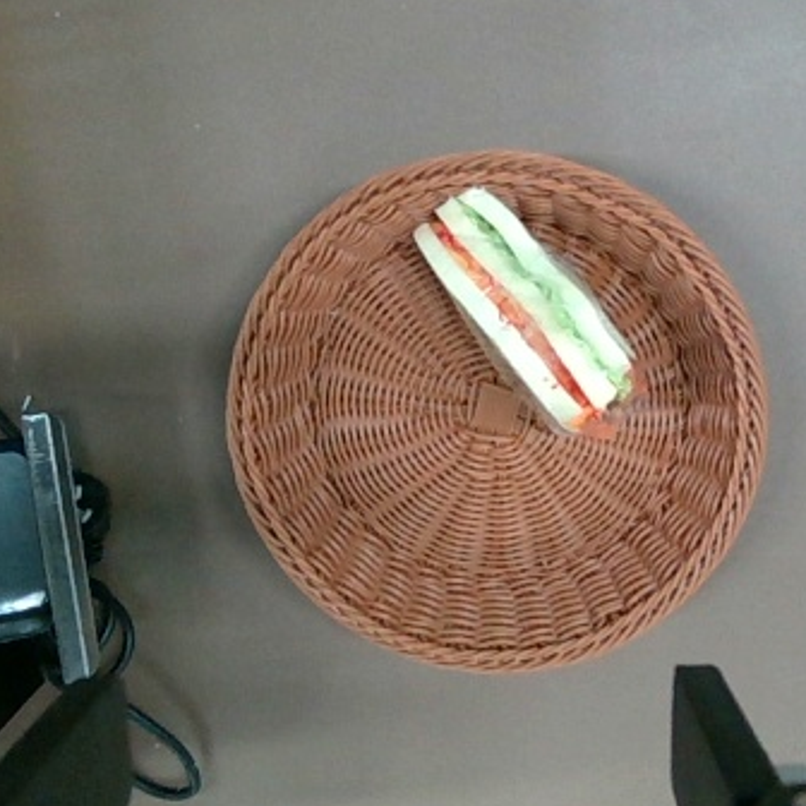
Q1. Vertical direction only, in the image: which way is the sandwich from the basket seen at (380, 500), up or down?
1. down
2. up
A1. 2

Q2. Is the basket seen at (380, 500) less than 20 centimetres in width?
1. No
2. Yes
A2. 1

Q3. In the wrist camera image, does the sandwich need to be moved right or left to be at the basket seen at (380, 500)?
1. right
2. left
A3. 2

